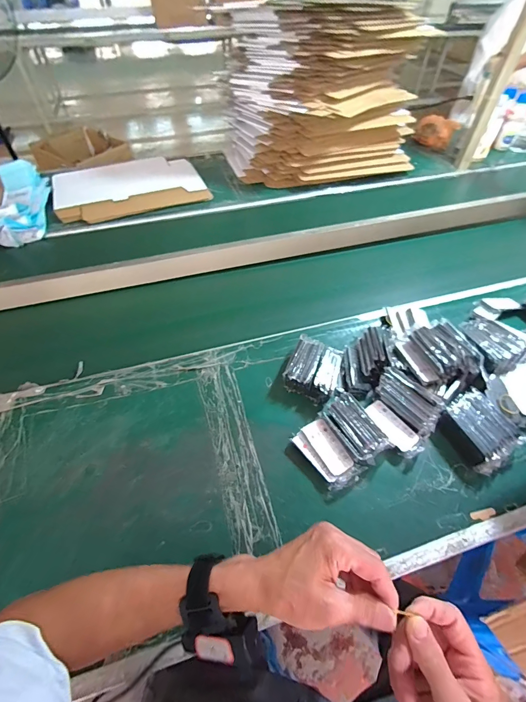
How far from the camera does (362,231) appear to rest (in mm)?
786

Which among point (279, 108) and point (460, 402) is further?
point (279, 108)

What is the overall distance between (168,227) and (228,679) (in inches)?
38.13

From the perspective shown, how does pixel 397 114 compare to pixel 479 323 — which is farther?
pixel 397 114

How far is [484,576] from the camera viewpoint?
894mm

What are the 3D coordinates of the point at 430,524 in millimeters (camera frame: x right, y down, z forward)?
(229, 237, 440)

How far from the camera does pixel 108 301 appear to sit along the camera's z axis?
73.0cm

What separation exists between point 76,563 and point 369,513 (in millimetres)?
392

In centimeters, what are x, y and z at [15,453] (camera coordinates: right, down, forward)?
(-38.3, 15.9, 49.8)

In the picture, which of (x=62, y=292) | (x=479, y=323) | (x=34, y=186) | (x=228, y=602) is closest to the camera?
(x=228, y=602)

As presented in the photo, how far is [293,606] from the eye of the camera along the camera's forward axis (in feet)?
0.889

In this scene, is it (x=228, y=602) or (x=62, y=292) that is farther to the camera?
(x=62, y=292)

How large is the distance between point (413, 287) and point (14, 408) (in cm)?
83.2

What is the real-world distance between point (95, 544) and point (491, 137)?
1543 mm

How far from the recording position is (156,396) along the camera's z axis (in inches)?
22.35

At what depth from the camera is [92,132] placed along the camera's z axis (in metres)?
2.161

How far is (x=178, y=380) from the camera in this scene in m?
0.589

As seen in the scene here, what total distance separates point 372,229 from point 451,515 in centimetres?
62.8

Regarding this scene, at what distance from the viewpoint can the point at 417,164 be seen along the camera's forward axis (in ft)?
3.702

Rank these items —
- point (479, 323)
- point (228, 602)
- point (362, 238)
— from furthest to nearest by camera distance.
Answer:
point (362, 238) > point (479, 323) > point (228, 602)

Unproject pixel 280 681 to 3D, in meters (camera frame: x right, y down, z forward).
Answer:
(0.025, 0.472, 0.459)

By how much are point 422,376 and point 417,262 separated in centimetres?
41.0

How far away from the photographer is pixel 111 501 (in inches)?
17.94
